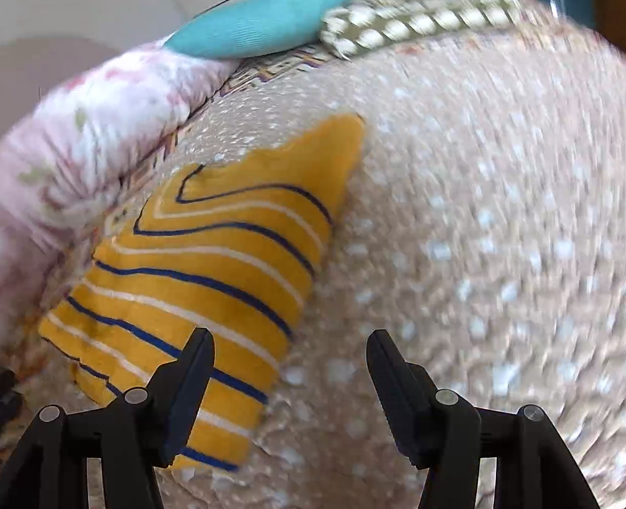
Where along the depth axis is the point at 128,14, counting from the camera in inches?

49.9 inches

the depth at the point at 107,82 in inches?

17.0 inches

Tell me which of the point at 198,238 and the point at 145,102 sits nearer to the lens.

the point at 198,238

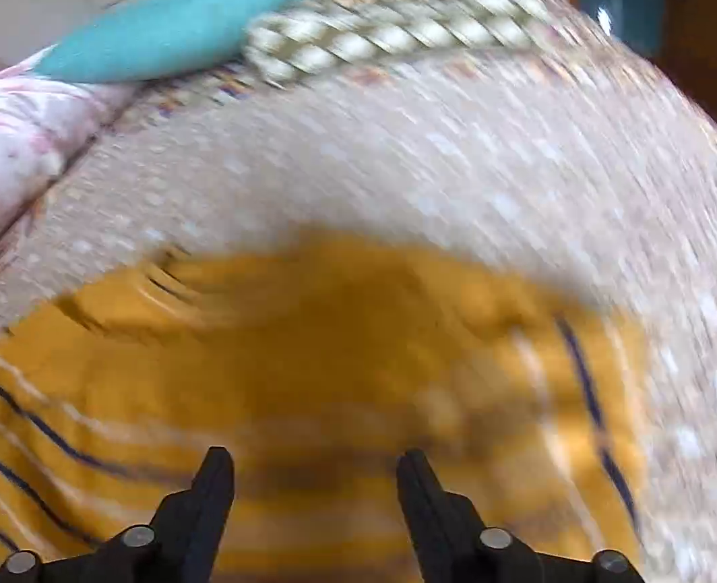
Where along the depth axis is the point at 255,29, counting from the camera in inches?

19.0 inches

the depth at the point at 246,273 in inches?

10.0 inches

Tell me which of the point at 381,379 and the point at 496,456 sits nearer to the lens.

the point at 496,456

